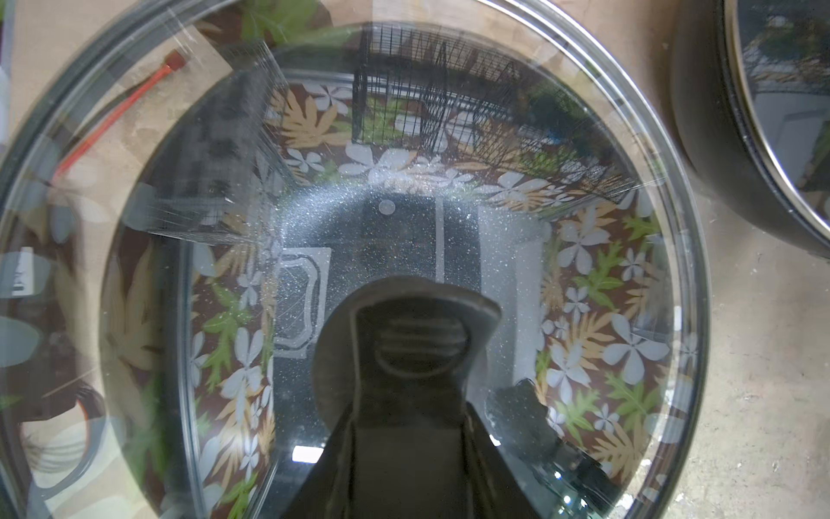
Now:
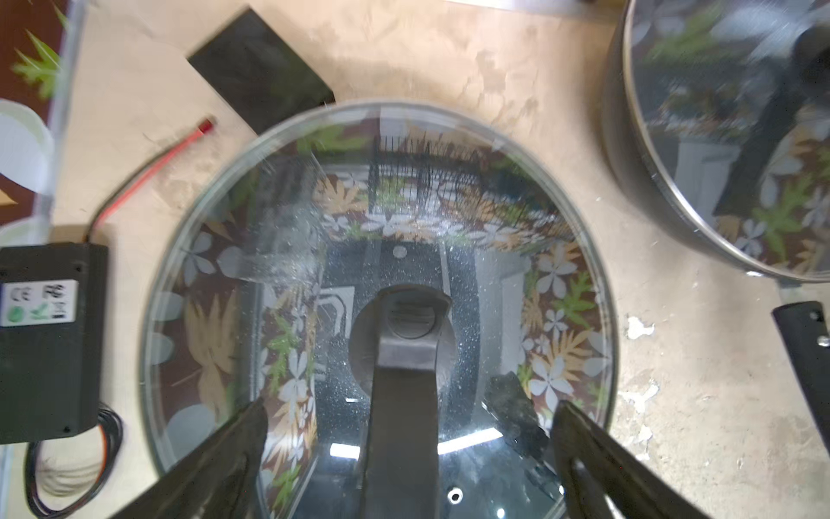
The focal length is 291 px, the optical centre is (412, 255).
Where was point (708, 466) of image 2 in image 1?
[739, 467]
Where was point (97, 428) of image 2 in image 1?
[78, 407]
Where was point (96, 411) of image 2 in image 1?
[74, 391]
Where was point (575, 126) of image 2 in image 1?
[632, 71]
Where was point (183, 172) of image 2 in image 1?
[153, 119]
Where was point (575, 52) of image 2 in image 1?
out of view
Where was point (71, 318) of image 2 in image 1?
[32, 291]
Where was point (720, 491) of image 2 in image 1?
[748, 493]
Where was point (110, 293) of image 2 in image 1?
[79, 262]
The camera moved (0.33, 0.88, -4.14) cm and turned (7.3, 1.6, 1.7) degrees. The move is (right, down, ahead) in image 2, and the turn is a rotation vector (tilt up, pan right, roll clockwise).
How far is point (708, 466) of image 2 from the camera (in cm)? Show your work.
In image 1: (739, 467)
Lens distortion: small, but non-square pixels can throw off triangulation
Estimated depth ≈ 29.7 cm
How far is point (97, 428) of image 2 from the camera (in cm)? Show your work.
In image 1: (78, 407)
Lens distortion: small, but non-square pixels can throw off triangulation
Estimated depth ≈ 24.0 cm
